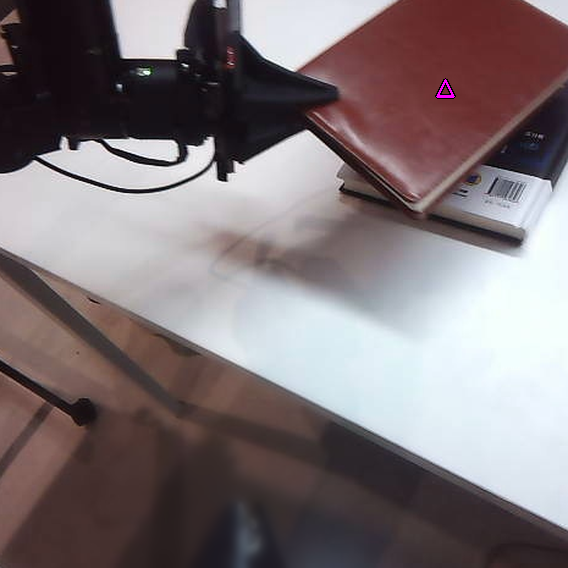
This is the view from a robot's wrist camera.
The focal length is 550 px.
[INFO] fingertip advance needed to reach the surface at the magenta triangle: 0.380 m.
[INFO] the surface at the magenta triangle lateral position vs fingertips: 0.116 m right.
